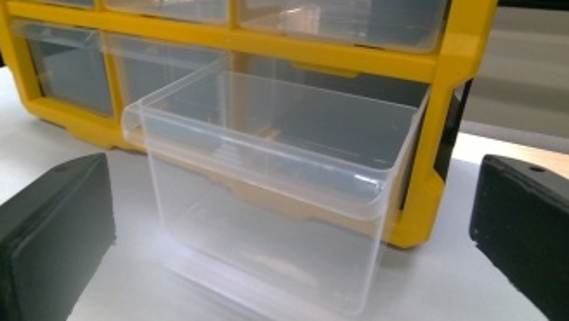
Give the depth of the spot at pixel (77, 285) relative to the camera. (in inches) 2.9 inches
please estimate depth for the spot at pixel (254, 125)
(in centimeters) 23.0 centimeters
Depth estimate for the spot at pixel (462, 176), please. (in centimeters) 31.0 centimeters
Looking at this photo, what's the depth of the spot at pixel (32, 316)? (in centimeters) 6.0 centimeters
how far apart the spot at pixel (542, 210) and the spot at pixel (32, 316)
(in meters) 0.094 meters
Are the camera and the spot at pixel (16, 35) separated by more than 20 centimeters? yep
